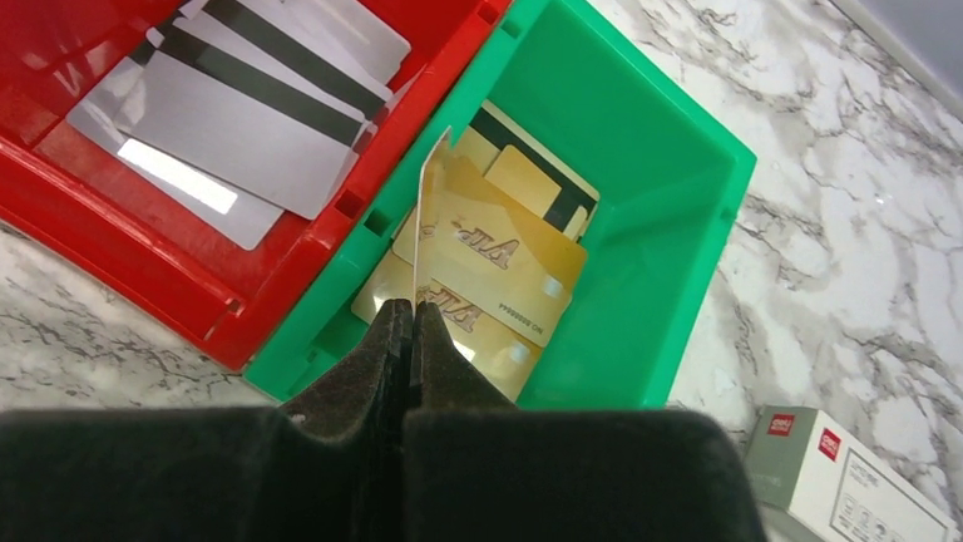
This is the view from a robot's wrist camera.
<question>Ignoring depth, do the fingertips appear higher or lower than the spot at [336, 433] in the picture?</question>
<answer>higher</answer>
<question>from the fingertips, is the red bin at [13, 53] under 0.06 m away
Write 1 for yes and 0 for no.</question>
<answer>0</answer>
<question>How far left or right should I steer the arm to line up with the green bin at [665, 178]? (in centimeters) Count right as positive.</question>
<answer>+11.0</answer>
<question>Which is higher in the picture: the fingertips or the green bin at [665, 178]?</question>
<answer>the green bin at [665, 178]</answer>
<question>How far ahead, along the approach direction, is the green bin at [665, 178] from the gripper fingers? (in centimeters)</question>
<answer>9.9</answer>
